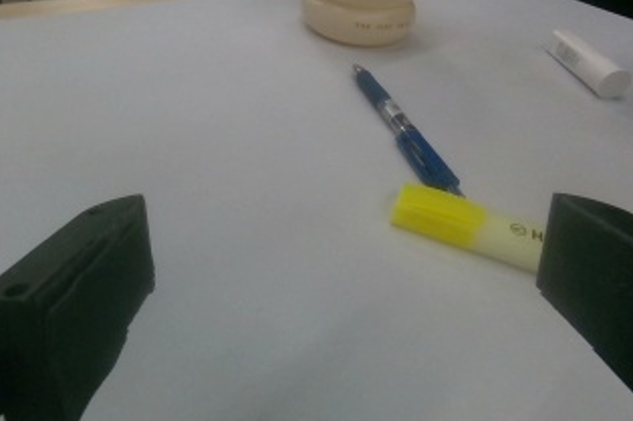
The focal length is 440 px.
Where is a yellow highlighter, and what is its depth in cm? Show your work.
Position in the image: (436, 214)
Endpoints: (463, 246), (477, 204)
Span in the image = sqrt((477 - 463)**2 + (246 - 204)**2) = 44 px
Physical span ~ 2.2 cm
Depth = focal length * physical span / span in the image = 440 * 2.2 / 44 = 22.0 cm
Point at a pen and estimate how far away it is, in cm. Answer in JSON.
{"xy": [434, 172], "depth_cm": 24.0}
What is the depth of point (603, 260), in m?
0.075
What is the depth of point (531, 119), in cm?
31.1
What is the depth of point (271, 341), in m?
0.166
